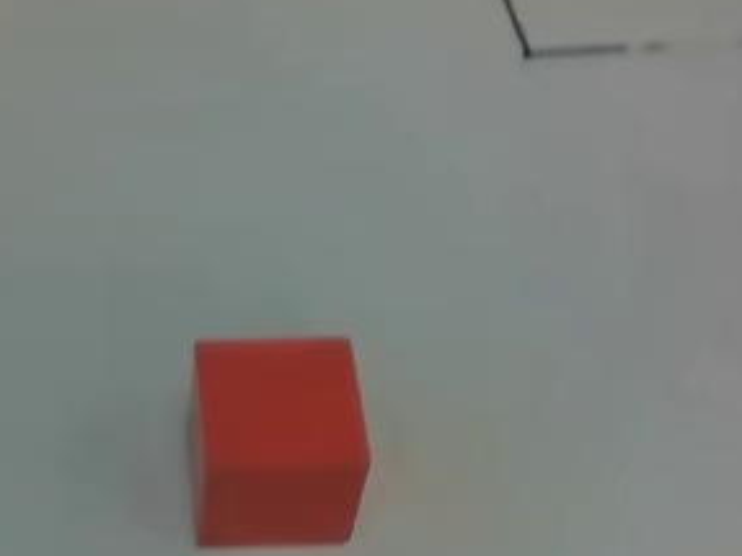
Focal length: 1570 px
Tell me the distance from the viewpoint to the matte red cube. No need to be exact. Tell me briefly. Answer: Somewhere near 37 cm.
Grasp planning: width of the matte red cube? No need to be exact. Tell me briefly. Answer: 4 cm, roughly.
